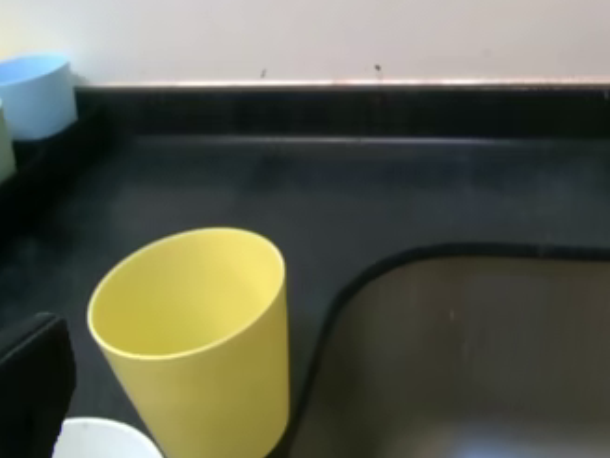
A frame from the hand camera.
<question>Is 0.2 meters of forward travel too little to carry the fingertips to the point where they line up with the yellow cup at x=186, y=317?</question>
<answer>No</answer>
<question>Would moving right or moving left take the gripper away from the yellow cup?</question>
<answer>Right</answer>
